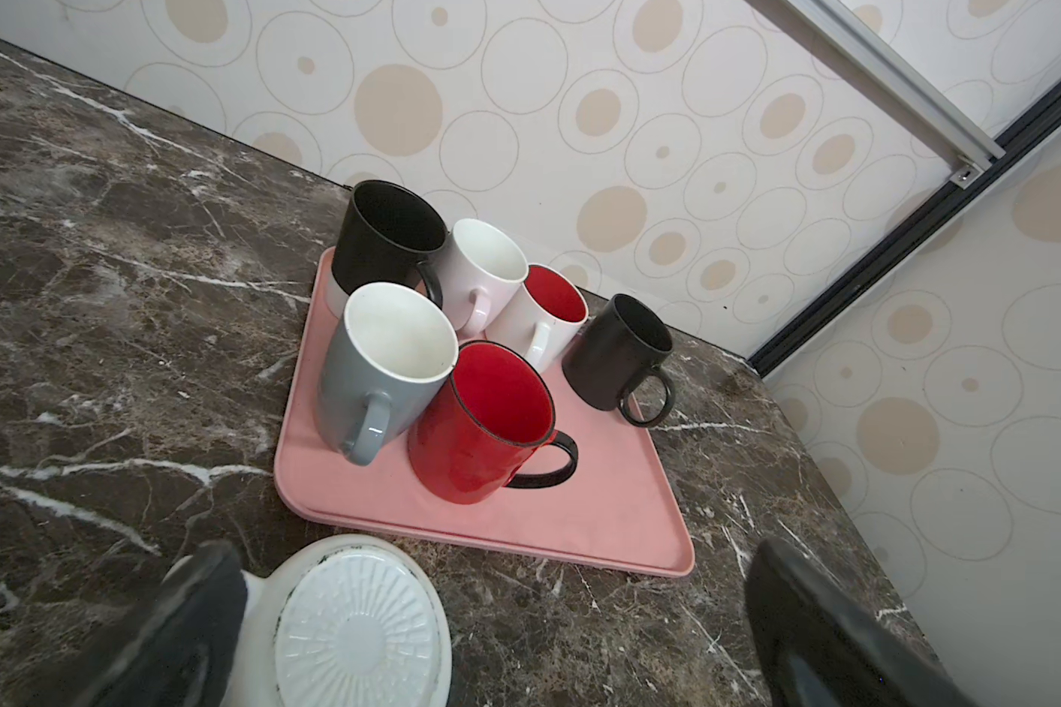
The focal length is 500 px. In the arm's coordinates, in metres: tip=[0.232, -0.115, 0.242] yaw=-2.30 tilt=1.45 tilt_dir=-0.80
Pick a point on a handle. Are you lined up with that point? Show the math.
Handle: at (528, 481)
Spot straight below the gripper: below the picture
Gap right in the picture ≈ 0.152 m
Gap up in the picture ≈ 0.193 m
Picture right, in the arm's axes = (cos(yaw), sin(yaw)) = (cos(-2.30), sin(-2.30)) = (-0.666, -0.746)
Picture up, in the arm's axes = (-sin(yaw), cos(yaw)) = (0.746, -0.666)
Move = gap right × picture right + gap up × picture up = 0.152 × (-0.666, -0.746) + 0.193 × (0.746, -0.666) = (0.043, -0.242) m
Target = tip + move = (0.232, -0.115) + (0.043, -0.242) = (0.275, -0.357) m
Distance to move = √(0.043² + (-0.242)²) = 0.246 m
Lined up (within 0.02 m)? 0.246 ≥ 0.02, so no
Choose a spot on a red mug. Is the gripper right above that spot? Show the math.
Red mug: at (504, 393)
Spot straight below the gripper: below the picture
Gap right in the picture ≈ 0.115 m
Gap up in the picture ≈ 0.239 m
Picture right, in the arm's axes = (cos(yaw), sin(yaw)) = (cos(-2.30), sin(-2.30)) = (-0.666, -0.746)
Picture up, in the arm's axes = (-sin(yaw), cos(yaw)) = (0.746, -0.666)
Move = gap right × picture right + gap up × picture up = 0.115 × (-0.666, -0.746) + 0.239 × (0.746, -0.666) = (0.102, -0.245) m
Target = tip + move = (0.232, -0.115) + (0.102, -0.245) = (0.334, -0.360) m
Distance to move = √(0.102² + (-0.245)²) = 0.265 m
Lined up (within 0.02 m)? 0.265 ≥ 0.02, so no
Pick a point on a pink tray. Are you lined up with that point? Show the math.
Pink tray: at (609, 518)
Spot straight below the gripper: below the picture
Gap right in the picture ≈ 0.258 m
Gap up in the picture ≈ 0.209 m
Picture right, in the arm's axes = (cos(yaw), sin(yaw)) = (cos(-2.30), sin(-2.30)) = (-0.666, -0.746)
Picture up, in the arm's axes = (-sin(yaw), cos(yaw)) = (0.746, -0.666)
Move = gap right × picture right + gap up × picture up = 0.258 × (-0.666, -0.746) + 0.209 × (0.746, -0.666) = (-0.016, -0.332) m
Target = tip + move = (0.232, -0.115) + (-0.016, -0.332) = (0.216, -0.447) m
Distance to move = √((-0.016)² + (-0.332)²) = 0.332 m
Lined up (within 0.02 m)? 0.332 ≥ 0.02, so no
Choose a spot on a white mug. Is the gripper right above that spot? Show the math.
White mug: at (538, 321)
Spot straight below the gripper: below the picture
Gap right in the picture ≈ 0.147 m
Gap up in the picture ≈ 0.330 m
Picture right, in the arm's axes = (cos(yaw), sin(yaw)) = (cos(-2.30), sin(-2.30)) = (-0.666, -0.746)
Picture up, in the arm's axes = (-sin(yaw), cos(yaw)) = (0.746, -0.666)
Move = gap right × picture right + gap up × picture up = 0.147 × (-0.666, -0.746) + 0.330 × (0.746, -0.666) = (0.148, -0.329) m
Target = tip + move = (0.232, -0.115) + (0.148, -0.329) = (0.380, -0.444) m
Distance to move = √(0.148² + (-0.329)²) = 0.361 m
Lined up (within 0.02 m)? 0.361 ≥ 0.02, so no
